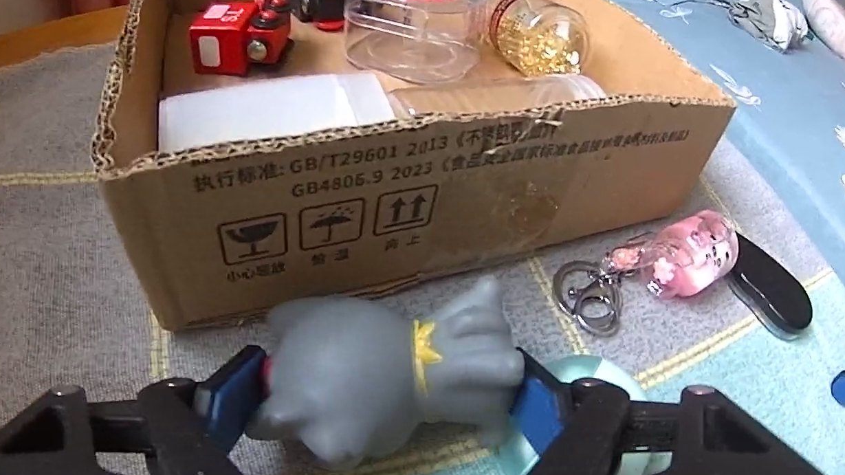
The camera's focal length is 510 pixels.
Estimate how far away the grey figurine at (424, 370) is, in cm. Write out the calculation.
Real size ≈ 6.4 cm
Edges: (269, 390), (522, 359)
Apparent size = √((522 − 269)² + (390 − 359)²) = 255 px
Depth = focal length × real size / apparent size = 510 × 6.4 / 255 = 12.8 cm
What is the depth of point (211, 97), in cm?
17.4
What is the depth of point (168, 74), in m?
0.253
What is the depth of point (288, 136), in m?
0.130
